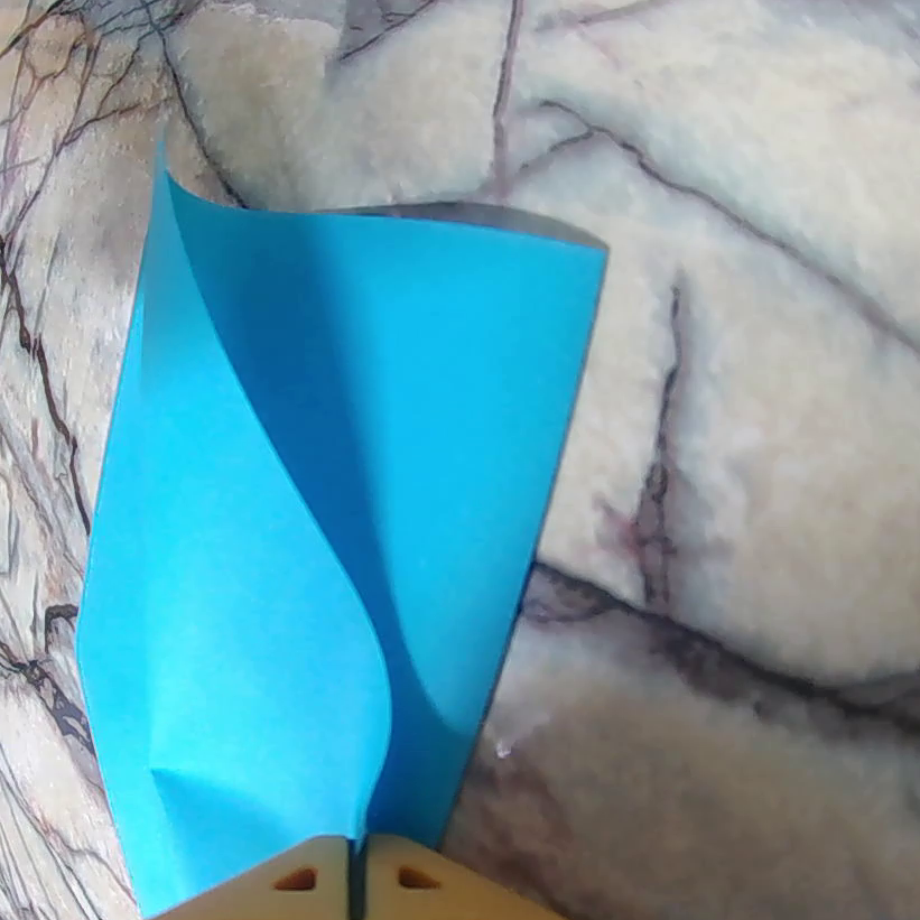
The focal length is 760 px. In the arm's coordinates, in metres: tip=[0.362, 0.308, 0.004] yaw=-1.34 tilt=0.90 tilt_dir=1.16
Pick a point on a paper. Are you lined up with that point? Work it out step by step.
Paper: at (347, 396)
Spot straight below the gripper: (400, 852)
Offset right in the picture ≈ -0.004 m
Offset up in the picture ≈ 0.061 m
Picture right, in the arm's axes = (cos(yaw), sin(yaw)) = (cos(-1.34), sin(-1.34)) = (0.229, -0.973)
Picture up, in the arm's axes = (-sin(yaw), cos(yaw)) = (0.973, 0.229)
Move = offset right × picture right + offset up × picture up = -0.004 × (0.229, -0.973) + 0.061 × (0.973, 0.229) = (0.058, 0.018) m
New position = tip + move = (0.362, 0.308) + (0.058, 0.018) = (0.420, 0.326) m
Distance to move = √(0.058² + 0.018²) = 0.061 m
Lined up (within 0.02 m)? 0.061 ≥ 0.02, so no
